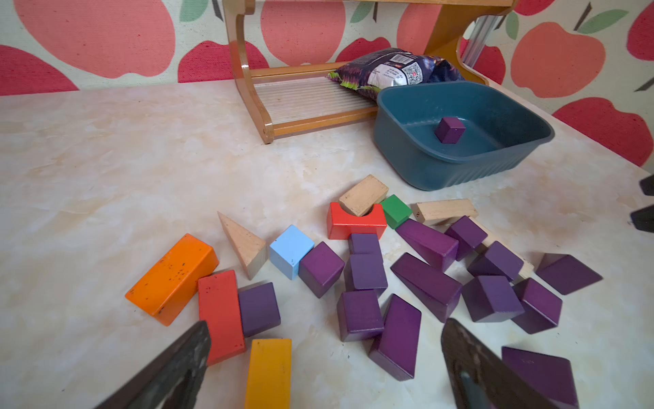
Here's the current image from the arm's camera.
gap between jaw tips and the teal storage bin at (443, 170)? Answer: 9.5 in
